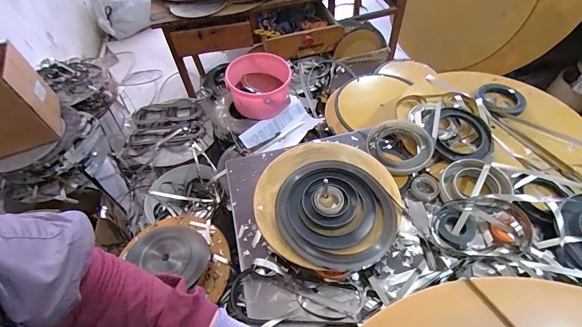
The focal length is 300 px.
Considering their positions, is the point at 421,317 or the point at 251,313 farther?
the point at 251,313

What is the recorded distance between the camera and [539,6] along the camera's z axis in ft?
5.06

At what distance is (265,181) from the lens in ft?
2.10

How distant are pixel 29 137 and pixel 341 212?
1067 millimetres

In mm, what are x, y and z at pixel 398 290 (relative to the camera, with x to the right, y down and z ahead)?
(195, 230, 550)

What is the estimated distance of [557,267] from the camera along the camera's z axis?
534 mm

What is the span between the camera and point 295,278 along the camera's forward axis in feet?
1.84

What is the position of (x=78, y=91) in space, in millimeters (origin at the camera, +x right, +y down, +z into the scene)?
(-900, -304, 1288)

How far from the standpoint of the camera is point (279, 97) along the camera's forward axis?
1009mm

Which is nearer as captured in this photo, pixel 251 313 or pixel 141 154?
pixel 251 313

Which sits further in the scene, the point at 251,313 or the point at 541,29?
the point at 541,29

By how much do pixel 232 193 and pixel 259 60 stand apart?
53.9 centimetres

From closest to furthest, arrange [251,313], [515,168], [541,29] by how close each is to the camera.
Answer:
[251,313]
[515,168]
[541,29]

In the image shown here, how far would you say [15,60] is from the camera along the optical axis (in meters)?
1.02

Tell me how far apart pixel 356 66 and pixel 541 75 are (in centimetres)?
142.7

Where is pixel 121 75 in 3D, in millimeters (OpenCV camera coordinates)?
(-1121, -582, 2002)

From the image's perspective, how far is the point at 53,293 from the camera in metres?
0.28

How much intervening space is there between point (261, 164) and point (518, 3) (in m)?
1.75

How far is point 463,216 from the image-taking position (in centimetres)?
60.8

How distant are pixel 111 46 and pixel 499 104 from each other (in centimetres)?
228.1

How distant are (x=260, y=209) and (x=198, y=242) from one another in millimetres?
421

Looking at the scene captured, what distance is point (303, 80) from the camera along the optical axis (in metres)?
1.18

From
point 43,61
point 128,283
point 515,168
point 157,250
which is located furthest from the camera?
point 43,61
